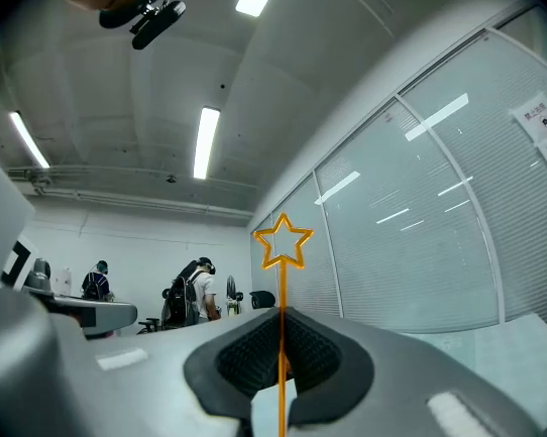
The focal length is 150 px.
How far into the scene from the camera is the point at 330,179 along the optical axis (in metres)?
1.492

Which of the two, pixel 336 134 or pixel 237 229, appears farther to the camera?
pixel 237 229

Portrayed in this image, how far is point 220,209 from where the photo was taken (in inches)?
121.90

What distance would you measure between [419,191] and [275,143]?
2.633 metres

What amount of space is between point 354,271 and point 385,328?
0.482m

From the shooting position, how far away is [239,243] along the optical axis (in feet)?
11.347

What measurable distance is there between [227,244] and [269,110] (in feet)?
9.082

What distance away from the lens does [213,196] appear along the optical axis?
357.0 centimetres

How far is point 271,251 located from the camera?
94.87 inches

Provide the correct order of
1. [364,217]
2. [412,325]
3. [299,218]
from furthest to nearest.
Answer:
[299,218] > [364,217] > [412,325]

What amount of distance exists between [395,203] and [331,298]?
0.960m

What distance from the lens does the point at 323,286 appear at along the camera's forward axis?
4.398 ft

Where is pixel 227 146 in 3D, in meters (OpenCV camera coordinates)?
(-0.910, -1.420, 2.867)

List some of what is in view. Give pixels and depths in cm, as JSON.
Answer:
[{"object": "stick", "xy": [284, 241], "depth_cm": 211.7}]

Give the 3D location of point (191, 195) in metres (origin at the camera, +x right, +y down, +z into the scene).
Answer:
(-1.894, -0.554, 3.328)

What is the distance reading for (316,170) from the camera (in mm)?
1712

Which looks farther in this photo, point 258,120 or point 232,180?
point 232,180

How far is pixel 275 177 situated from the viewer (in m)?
2.683
